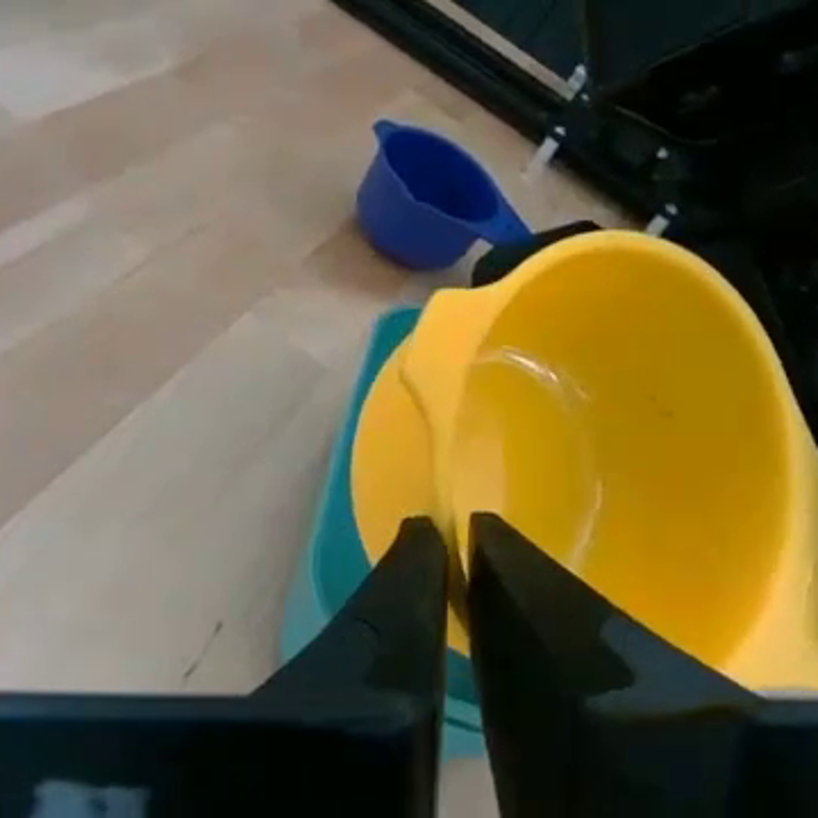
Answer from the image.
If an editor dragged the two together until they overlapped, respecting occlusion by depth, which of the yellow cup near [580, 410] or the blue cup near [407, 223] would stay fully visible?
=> the yellow cup
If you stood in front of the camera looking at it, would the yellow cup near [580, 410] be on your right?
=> no
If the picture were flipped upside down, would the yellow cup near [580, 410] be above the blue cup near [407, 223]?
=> yes
